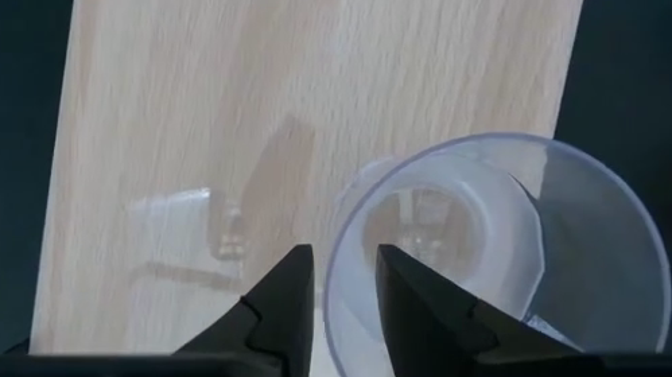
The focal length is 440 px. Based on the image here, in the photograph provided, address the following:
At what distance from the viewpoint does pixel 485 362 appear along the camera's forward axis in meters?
0.06

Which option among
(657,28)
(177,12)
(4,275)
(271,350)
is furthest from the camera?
(4,275)

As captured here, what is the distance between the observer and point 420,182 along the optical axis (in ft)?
0.54

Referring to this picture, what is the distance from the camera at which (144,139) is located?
170mm

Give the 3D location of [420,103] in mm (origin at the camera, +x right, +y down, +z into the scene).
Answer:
(32, -33, 171)

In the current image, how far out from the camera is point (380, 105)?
17.1 centimetres

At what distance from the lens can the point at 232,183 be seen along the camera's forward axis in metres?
0.17

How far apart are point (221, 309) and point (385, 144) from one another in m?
0.09

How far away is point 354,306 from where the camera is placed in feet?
0.54

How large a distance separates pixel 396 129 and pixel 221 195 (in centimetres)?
7.4

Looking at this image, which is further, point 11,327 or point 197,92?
point 11,327

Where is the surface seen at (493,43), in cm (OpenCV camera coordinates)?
(6.0, -5.5, 17.0)

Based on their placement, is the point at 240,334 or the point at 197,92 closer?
the point at 240,334

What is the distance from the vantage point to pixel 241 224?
173 mm

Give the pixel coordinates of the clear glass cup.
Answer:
(498, 275)

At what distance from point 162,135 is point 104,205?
38 mm

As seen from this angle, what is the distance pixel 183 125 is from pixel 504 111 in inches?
4.92

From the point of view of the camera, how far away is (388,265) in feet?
0.31
